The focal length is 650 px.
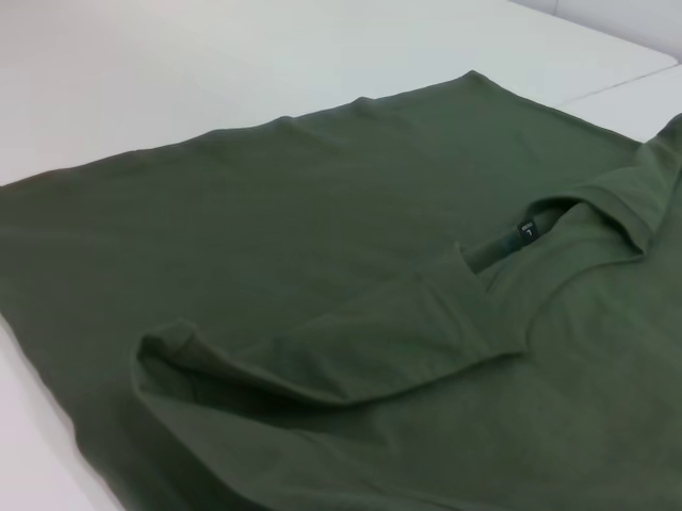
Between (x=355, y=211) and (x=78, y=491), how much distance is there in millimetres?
256

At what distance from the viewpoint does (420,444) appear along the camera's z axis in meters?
0.288

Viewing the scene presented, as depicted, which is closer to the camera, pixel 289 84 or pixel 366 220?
pixel 366 220

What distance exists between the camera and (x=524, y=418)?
305 mm

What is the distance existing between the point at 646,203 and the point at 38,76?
1.728 feet

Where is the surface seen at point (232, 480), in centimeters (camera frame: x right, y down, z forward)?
(-3.9, 8.6, 25.3)

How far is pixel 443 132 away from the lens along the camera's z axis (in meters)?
0.572

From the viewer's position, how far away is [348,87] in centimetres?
63.9

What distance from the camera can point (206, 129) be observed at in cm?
53.7

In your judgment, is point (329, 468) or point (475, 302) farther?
point (475, 302)

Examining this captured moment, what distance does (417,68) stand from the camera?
0.704 metres

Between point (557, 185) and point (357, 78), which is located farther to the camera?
point (357, 78)

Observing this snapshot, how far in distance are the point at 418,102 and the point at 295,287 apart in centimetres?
31.8

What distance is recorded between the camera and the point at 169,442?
0.887 ft

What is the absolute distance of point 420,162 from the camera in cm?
52.0

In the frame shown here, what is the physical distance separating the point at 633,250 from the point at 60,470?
0.363 m

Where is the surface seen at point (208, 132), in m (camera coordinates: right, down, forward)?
(-0.102, -0.103, 0.528)

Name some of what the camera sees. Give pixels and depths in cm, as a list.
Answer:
- collar label [528, 228]: 43.4 cm
- shirt [372, 319]: 35.0 cm
